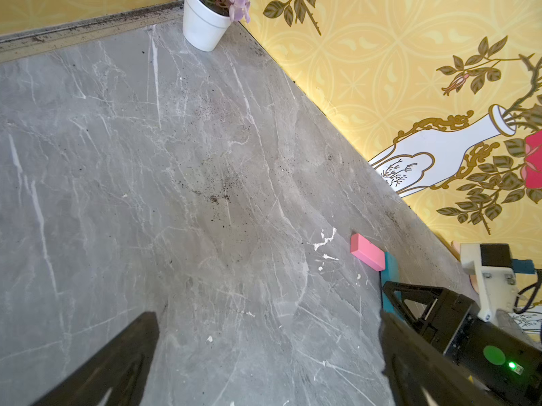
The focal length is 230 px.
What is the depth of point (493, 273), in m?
0.234
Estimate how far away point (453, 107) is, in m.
0.406
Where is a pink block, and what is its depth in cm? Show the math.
Location: (362, 248)
Edges: (351, 240), (385, 265)
Size in the image = sqrt((385 - 351)**2 + (265 - 240)**2) = 42 px
True size ~ 6.6 cm
Distance from the camera = focal length * true size / size in the image = 230 * 6.6 / 42 = 36.1 cm
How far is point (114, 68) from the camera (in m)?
0.248
